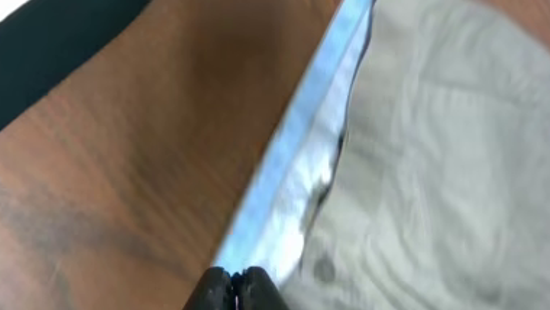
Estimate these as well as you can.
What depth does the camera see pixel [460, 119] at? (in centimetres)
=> The depth is 37.5 centimetres.
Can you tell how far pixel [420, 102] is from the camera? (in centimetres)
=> 35.9 centimetres or so.
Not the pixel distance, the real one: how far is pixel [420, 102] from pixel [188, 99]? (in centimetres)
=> It comes to 17.9 centimetres.
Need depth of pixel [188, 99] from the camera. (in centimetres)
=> I'd say 27.8 centimetres.
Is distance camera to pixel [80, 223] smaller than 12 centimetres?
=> no
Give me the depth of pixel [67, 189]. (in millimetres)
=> About 245 millimetres.
